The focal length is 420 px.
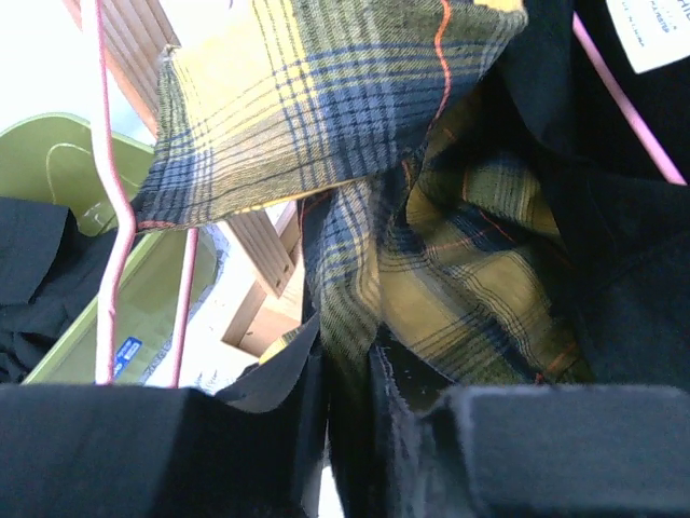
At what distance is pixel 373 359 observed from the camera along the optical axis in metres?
0.096

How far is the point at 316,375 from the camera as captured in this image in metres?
0.092

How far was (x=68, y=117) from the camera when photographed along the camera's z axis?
48.5 centimetres

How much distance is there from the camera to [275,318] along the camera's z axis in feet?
1.681

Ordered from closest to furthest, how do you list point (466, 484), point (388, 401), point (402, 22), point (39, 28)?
point (466, 484) < point (388, 401) < point (402, 22) < point (39, 28)

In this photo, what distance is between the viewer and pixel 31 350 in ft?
1.392

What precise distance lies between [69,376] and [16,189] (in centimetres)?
29.1

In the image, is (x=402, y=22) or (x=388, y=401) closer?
(x=388, y=401)

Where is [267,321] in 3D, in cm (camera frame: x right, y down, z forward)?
(-9.8, 6.9, 51.2)

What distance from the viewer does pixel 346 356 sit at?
0.346 ft

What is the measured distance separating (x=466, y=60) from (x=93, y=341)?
401 millimetres

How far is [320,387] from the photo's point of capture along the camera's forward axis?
9.6 centimetres

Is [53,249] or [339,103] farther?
[53,249]

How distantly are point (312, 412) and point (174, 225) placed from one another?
0.198 feet

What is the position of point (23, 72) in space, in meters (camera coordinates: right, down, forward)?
(-0.445, -0.261, 0.571)

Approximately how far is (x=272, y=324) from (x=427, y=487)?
477 mm

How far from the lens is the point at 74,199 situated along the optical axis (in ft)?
1.890

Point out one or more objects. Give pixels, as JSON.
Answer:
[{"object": "pink hanger wire", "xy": [126, 225]}]
